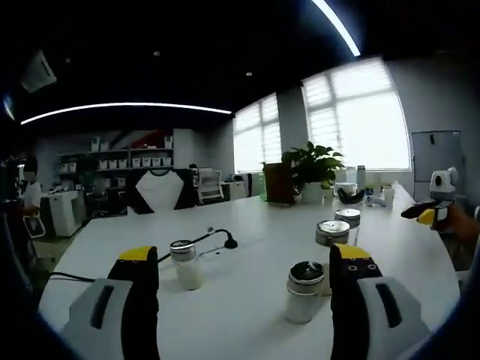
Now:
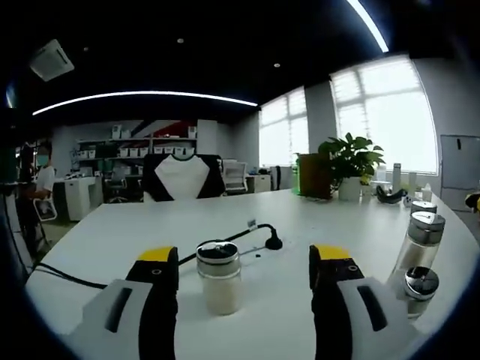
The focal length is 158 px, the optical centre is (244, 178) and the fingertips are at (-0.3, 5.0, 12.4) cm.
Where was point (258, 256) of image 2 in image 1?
[218, 253]
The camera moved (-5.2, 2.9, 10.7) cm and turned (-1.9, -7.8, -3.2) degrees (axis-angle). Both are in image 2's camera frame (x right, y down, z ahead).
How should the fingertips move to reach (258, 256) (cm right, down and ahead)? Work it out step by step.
Match in image 1: (218, 253)
Lens distortion: too large to triangulate
Estimated depth ~ 27.8 cm
Right of the camera ~ 2.6 cm
Down from the camera ~ 15.1 cm
From the fingertips = (right, down, depth) - fingertips = (2.6, 15.1, 27.8) - (-0.3, 5.0, 12.4) = (2.9, 10.1, 15.4) cm
Between the fingers? no
